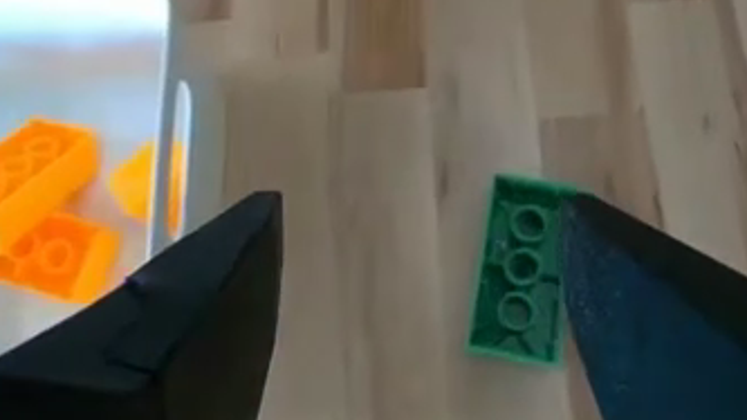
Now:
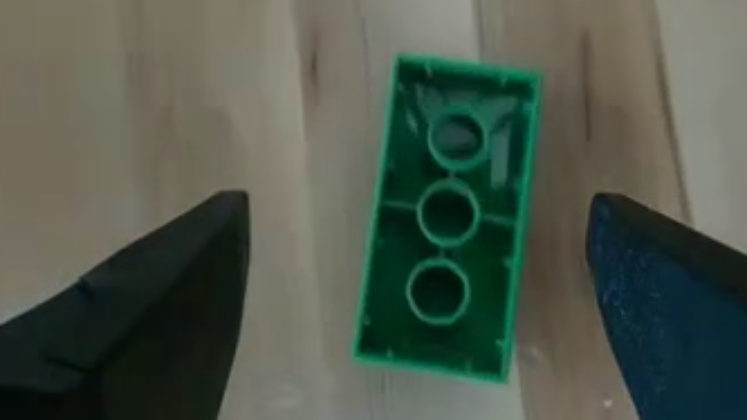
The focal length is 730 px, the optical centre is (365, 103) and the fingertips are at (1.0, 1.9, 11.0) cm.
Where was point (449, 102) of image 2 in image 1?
[525, 203]
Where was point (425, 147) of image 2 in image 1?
[510, 228]
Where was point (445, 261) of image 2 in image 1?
[520, 293]
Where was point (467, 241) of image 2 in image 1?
[533, 282]
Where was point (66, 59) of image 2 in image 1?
[295, 177]
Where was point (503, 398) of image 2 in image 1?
[555, 373]
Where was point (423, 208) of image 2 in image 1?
[508, 263]
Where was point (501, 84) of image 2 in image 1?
[555, 194]
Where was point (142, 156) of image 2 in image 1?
[338, 236]
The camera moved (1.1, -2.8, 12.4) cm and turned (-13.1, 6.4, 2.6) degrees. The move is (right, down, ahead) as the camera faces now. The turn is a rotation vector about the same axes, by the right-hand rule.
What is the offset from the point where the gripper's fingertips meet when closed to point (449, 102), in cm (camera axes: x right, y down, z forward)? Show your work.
Same point in image 1: (525, 203)
Lens distortion: small
Without the rotation = (525, 203) rotated by (13.1, -6.4, -2.6) degrees = (441, 30)
Parallax in y = 30 - 102 = -72 px
Pixels from centre = 30 - 103 = -73 px
Depth = (focal length × move down - pixels from centre × move ahead) / parallax = (730 × (-2.8) - (-73) × 12.4) / (-72) = (-2044 - (-905.2)) / (-72) = -1138.8 / (-72) = 15.8 cm
Right of the camera = (x - centre x) × depth / focal length = (449 - 365) × 15.8 / 730 = 1.8 cm
Down from the camera = (y - centre y) × depth / focal length = (102 - 103) × 15.8 / 730 = 0.0 cm
From the fingertips = (right, down, depth) - fingertips = (1.8, 0.0, 15.8) - (1.0, 1.9, 11.0) = (0.8, -1.9, 4.8) cm
Between the fingers? no
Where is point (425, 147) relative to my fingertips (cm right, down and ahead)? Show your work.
Same point in image 1: (510, 228)
Lens distortion: small
Without the rotation = (510, 228) rotated by (13.1, -6.4, -2.6) degrees = (427, 54)
Parallax in y = 54 - 147 = -93 px
Pixels from centre = 54 - 103 = -49 px
Depth = (focal length × move down - pixels from centre × move ahead) / parallax = (730 × (-2.8) - (-49) × 12.4) / (-93) = (-2044 - (-607.6)) / (-93) = -1436.4 / (-93) = 15.4 cm
Right of the camera = (x - centre x) × depth / focal length = (425 - 365) × 15.4 / 730 = 1.3 cm
Down from the camera = (y - centre y) × depth / focal length = (147 - 103) × 15.4 / 730 = 0.9 cm
From the fingertips = (right, down, depth) - fingertips = (1.3, 0.9, 15.4) - (1.0, 1.9, 11.0) = (0.3, -1.0, 4.4) cm
Between the fingers? no
